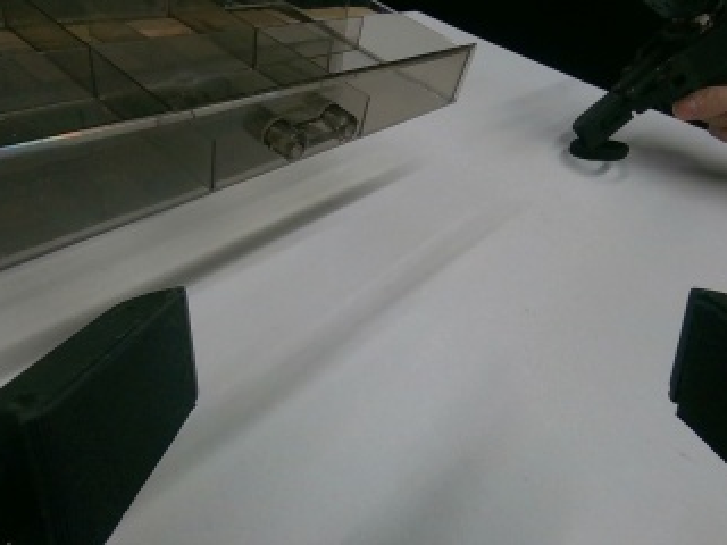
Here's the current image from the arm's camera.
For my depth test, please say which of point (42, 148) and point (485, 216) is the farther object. point (485, 216)
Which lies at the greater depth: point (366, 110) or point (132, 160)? point (366, 110)
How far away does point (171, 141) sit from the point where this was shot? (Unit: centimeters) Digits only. 13.7
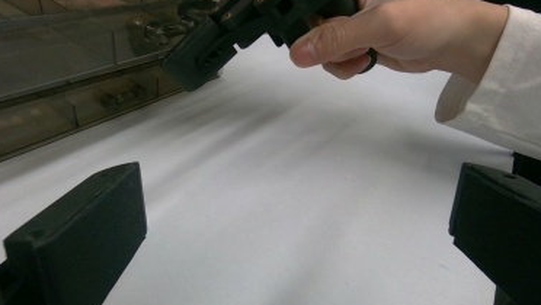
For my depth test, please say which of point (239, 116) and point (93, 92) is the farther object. point (239, 116)
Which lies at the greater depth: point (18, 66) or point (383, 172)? point (383, 172)
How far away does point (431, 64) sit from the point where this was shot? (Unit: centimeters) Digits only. 23.4
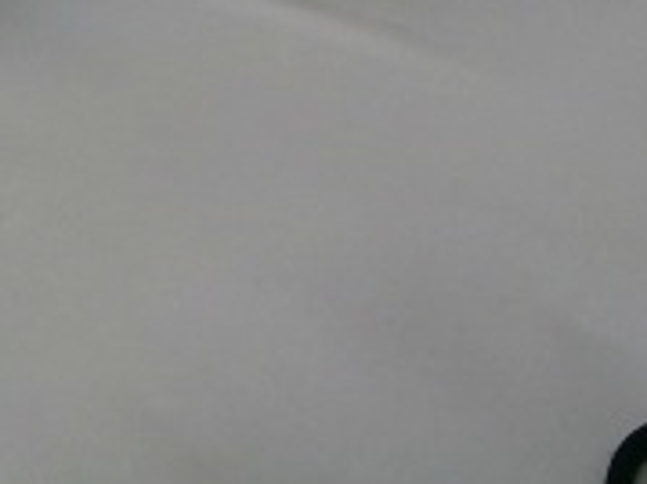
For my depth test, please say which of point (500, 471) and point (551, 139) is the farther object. point (551, 139)
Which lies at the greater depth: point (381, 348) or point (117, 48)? point (117, 48)
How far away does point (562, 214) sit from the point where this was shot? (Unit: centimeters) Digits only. 20.2
